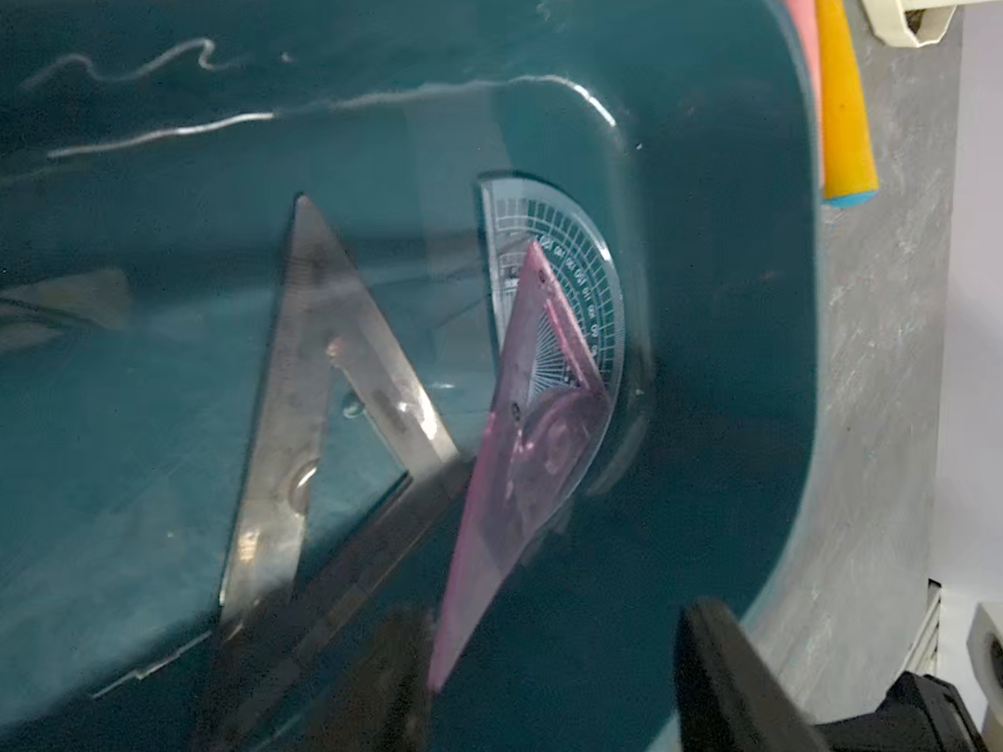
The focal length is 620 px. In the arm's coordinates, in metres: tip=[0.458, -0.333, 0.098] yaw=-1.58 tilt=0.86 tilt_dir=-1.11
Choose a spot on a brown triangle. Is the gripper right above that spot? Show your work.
Brown triangle: at (300, 427)
Going straight down, the gripper lands at: (319, 491)
Error right in the image ≈ -0.004 m
Error up in the image ≈ 0.015 m
Image right, in the arm's axes = (cos(yaw), sin(yaw)) = (cos(-1.58), sin(-1.58)) = (-0.009, -1.000)
Image up, in the arm's axes = (-sin(yaw), cos(yaw)) = (1.000, -0.009)
Move = error right * image right + error up * image up = -0.004 * (-0.009, -1.000) + 0.015 * (1.000, -0.009) = (0.015, 0.004) m
Goal = tip + move = (0.458, -0.333) + (0.015, 0.004) = (0.473, -0.329) m
Length of the move = sqrt(0.015^2 + 0.004^2) = 0.016 m
Lined up (within 0.02 m)? 0.016 < 0.02, so yes
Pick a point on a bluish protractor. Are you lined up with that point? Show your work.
Bluish protractor: at (583, 256)
Going straight down, the gripper lands at: (319, 491)
Error right in the image ≈ 0.089 m
Error up in the image ≈ 0.046 m
Image right, in the arm's axes = (cos(yaw), sin(yaw)) = (cos(-1.58), sin(-1.58)) = (-0.009, -1.000)
Image up, in the arm's axes = (-sin(yaw), cos(yaw)) = (1.000, -0.009)
Move = error right * image right + error up * image up = 0.089 * (-0.009, -1.000) + 0.046 * (1.000, -0.009) = (0.045, -0.089) m
Goal = tip + move = (0.458, -0.333) + (0.045, -0.089) = (0.503, -0.422) m
Length of the move = sqrt(0.045^2 + (-0.089)^2) = 0.100 m
Lined up (within 0.02 m)? 0.100 >= 0.02, so no
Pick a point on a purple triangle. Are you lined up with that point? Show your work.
Purple triangle: at (533, 469)
Going straight down, the gripper lands at: (319, 491)
Error right in the image ≈ 0.069 m
Error up in the image ≈ -0.015 m (measured in the arm's xy plane; from this camera angle, the point appears above the landing spot)
Image right, in the arm's axes = (cos(yaw), sin(yaw)) = (cos(-1.58), sin(-1.58)) = (-0.009, -1.000)
Image up, in the arm's axes = (-sin(yaw), cos(yaw)) = (1.000, -0.009)
Move = error right * image right + error up * image up = 0.069 * (-0.009, -1.000) + (-0.015) * (1.000, -0.009) = (-0.016, -0.069) m
Goal = tip + move = (0.458, -0.333) + (-0.016, -0.069) = (0.442, -0.402) m
Length of the move = sqrt((-0.016)^2 + (-0.069)^2) = 0.071 m
Lined up (within 0.02 m)? 0.071 >= 0.02, so no
